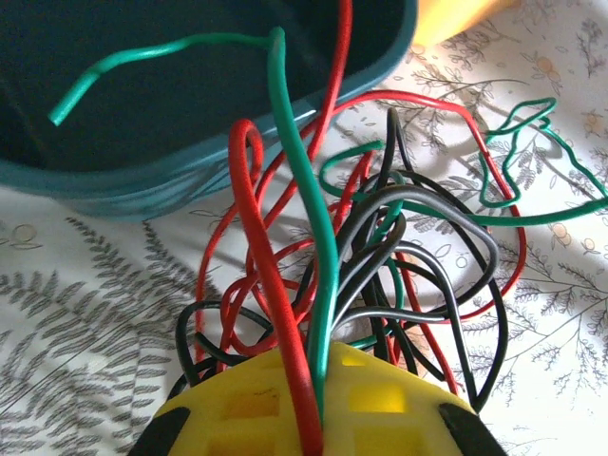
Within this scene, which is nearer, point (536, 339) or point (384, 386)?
point (384, 386)

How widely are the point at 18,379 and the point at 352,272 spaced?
12.4cm

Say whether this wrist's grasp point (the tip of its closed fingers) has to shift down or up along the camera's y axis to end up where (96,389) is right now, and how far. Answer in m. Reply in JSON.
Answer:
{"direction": "down", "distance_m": 0.024}

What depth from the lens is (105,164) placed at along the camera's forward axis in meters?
0.154

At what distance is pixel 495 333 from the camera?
0.178 metres

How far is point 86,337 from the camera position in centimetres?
13.7

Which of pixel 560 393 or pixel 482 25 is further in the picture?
pixel 482 25

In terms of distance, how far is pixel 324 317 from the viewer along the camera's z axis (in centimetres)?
6.6

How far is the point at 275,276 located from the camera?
0.194 ft

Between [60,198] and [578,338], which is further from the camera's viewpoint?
[578,338]

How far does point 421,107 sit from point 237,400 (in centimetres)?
18.6

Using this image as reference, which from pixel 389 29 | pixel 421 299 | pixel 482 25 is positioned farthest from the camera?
pixel 482 25

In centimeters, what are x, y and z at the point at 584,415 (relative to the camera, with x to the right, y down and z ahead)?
(13.4, 9.0, 17.7)

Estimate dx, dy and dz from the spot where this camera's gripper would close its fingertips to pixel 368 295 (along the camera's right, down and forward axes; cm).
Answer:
(2.3, -0.7, 5.7)

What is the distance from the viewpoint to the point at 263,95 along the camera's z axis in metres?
0.181

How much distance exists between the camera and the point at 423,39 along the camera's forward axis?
8.28 inches

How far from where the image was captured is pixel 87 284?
14.2 centimetres

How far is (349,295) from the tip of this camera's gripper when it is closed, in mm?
20

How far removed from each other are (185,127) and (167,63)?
35 mm

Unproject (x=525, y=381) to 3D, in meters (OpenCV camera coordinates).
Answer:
(0.104, 0.073, 0.175)

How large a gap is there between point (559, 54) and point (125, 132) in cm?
27.5

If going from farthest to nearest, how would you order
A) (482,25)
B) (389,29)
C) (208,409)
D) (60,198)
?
(482,25)
(389,29)
(60,198)
(208,409)

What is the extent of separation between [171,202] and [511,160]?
0.610ft

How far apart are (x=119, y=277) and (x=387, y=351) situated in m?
0.110

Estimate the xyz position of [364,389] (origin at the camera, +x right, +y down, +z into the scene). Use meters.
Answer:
(0.011, 0.031, 0.071)

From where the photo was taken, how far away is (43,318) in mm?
136

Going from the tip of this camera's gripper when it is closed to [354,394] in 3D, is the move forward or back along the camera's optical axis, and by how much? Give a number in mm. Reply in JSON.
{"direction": "back", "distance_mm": 25}
